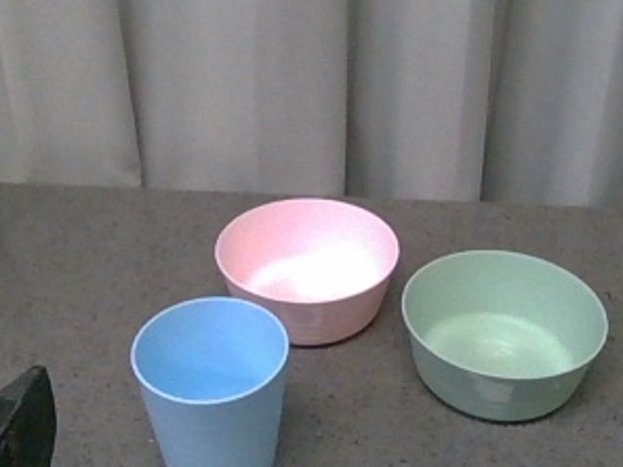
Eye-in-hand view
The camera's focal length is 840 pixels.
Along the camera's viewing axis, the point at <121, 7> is 25.1 in out.
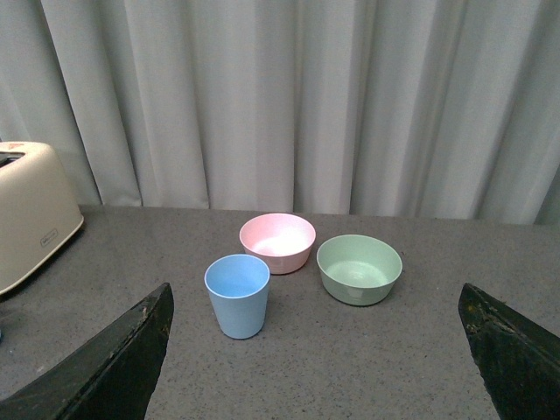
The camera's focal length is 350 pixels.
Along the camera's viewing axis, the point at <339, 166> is 25.5 in out.
